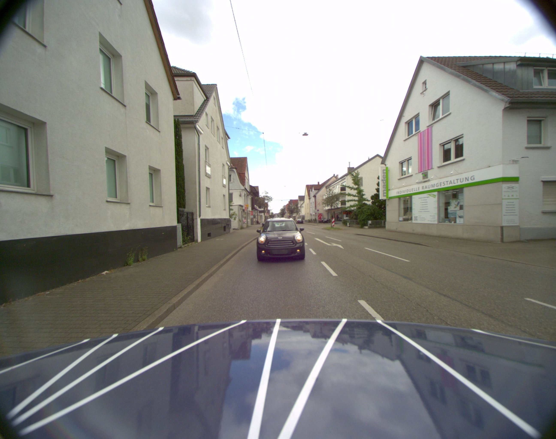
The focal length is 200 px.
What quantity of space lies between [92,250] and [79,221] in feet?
2.54

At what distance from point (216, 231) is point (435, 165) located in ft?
54.2

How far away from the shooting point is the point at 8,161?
3.76m

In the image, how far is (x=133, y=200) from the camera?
643 centimetres

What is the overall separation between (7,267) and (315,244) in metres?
10.9

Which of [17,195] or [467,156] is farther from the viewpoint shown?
[467,156]

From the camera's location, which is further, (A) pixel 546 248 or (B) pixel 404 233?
(B) pixel 404 233

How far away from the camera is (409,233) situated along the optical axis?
627 inches

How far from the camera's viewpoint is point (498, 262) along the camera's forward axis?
6998 millimetres

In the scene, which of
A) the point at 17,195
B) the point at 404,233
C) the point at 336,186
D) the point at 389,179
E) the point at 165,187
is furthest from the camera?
the point at 336,186

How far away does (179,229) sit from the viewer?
385 inches

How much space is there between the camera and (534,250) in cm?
806

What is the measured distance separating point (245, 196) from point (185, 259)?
25.2 m

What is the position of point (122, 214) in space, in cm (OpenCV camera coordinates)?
(-476, -22, 594)

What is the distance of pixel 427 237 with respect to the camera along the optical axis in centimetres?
1369

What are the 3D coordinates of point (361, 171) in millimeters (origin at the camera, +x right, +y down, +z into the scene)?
(15291, -9342, 36172)

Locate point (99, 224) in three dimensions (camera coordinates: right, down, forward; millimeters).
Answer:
(-4730, 82, 5153)

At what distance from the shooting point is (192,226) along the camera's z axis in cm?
1175

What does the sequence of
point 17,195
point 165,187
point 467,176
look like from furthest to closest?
point 467,176, point 165,187, point 17,195

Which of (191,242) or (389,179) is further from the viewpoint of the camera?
(389,179)

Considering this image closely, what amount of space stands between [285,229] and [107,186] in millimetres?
7090

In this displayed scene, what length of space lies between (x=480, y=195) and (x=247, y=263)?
1270 centimetres

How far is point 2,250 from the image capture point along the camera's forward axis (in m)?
3.31
